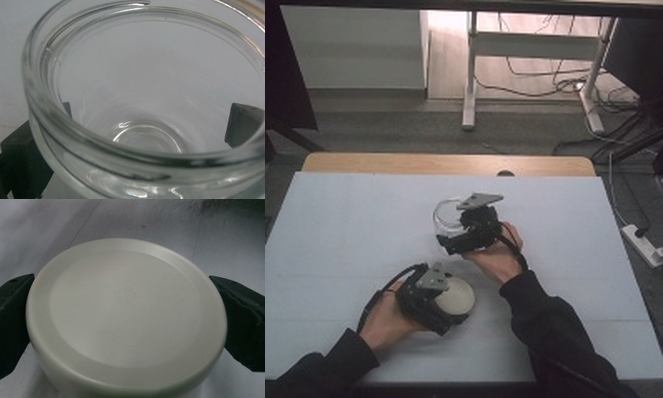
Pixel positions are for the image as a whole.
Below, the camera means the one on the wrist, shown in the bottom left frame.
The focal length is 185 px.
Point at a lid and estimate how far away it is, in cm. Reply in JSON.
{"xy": [124, 314], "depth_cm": 7.3}
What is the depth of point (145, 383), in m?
0.06
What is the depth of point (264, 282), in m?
0.14
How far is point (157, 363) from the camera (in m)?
0.06
